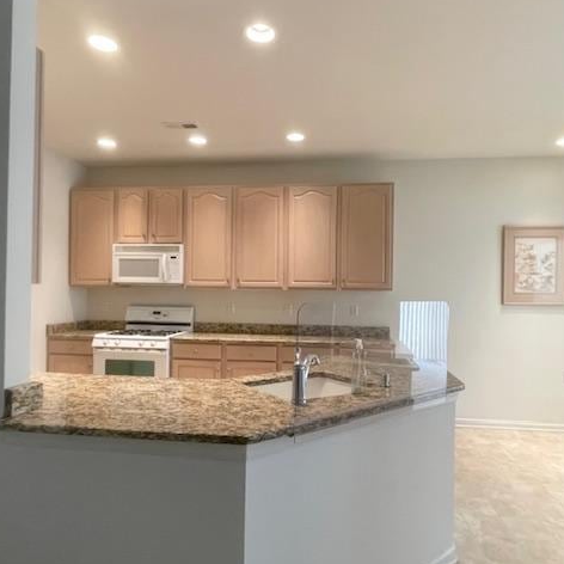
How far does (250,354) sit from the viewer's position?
4.58m

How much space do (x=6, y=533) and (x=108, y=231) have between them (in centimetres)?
375

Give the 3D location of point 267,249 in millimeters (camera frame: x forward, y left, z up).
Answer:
(4817, 142, 313)

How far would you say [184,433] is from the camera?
152 cm

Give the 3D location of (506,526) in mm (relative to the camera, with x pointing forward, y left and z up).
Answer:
(2827, -1296, -1414)

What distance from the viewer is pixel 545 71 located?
9.51 ft

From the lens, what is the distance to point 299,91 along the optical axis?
3.25 metres

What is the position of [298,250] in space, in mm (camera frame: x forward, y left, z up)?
(4758, -156, 299)

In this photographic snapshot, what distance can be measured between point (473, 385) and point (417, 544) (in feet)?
9.82

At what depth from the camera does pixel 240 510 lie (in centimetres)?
153

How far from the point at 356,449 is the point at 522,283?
3.66 m

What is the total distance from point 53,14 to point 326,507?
97.2 inches

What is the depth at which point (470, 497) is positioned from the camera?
323cm

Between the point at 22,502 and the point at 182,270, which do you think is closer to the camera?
the point at 22,502

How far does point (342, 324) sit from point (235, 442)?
3.51 metres

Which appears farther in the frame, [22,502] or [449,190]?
[449,190]

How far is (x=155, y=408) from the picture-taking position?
182 cm

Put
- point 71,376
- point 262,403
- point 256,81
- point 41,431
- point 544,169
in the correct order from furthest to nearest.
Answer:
1. point 544,169
2. point 256,81
3. point 71,376
4. point 262,403
5. point 41,431

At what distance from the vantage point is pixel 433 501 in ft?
7.50

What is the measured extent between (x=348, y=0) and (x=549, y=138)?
2.82 metres

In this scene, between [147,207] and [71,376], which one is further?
[147,207]

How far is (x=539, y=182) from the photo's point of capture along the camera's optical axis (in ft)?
15.8

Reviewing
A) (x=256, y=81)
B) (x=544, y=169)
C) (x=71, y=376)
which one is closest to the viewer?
(x=71, y=376)
